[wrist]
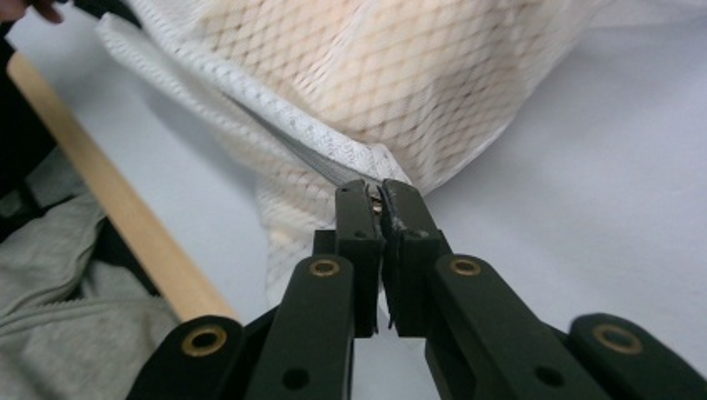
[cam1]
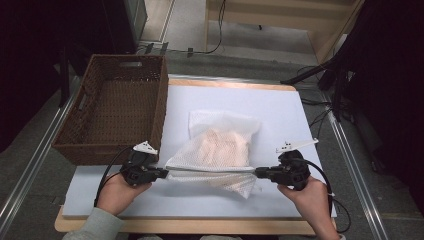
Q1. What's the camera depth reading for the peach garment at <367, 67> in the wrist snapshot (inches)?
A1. 5.4 inches or so.

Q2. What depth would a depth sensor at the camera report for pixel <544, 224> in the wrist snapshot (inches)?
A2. 7.2 inches or so.

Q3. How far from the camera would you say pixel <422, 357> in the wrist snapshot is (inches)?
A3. It's 7.3 inches away.

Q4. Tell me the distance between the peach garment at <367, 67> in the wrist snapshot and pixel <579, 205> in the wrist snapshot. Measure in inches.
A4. Estimated: 5.1 inches.

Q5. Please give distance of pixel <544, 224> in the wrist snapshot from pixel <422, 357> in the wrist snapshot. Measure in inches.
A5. 3.6 inches or so.

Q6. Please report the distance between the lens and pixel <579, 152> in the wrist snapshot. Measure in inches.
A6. 7.4 inches.

